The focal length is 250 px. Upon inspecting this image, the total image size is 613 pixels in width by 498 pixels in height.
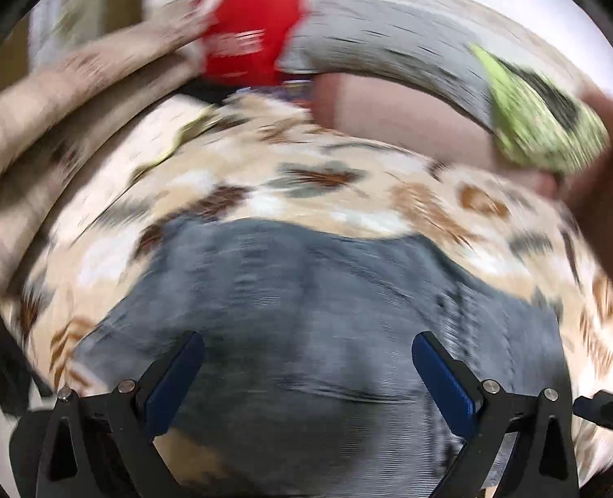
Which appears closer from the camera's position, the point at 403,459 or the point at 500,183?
the point at 403,459

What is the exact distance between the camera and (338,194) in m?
0.349

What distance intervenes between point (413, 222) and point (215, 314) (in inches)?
10.89

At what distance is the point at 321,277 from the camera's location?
0.191 m

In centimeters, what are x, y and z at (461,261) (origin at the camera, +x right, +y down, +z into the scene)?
(19.5, 1.3, 27.4)

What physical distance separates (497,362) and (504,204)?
408 mm

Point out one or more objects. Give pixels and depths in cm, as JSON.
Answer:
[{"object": "leaf-print blanket", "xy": [347, 193], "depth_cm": 35.4}]

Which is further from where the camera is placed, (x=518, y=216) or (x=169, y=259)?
(x=518, y=216)

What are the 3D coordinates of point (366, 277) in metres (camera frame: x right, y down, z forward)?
(0.049, 0.023, 0.200)

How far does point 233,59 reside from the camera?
53.0 cm

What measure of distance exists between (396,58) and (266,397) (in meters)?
0.701

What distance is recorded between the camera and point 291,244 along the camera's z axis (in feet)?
0.682

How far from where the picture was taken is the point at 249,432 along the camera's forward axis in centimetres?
11.0

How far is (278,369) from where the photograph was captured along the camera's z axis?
0.139 meters

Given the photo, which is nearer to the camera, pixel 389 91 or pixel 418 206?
pixel 418 206

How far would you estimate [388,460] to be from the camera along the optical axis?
4.21 inches

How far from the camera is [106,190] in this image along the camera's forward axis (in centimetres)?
30.1

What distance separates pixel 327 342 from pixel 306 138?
1.552ft
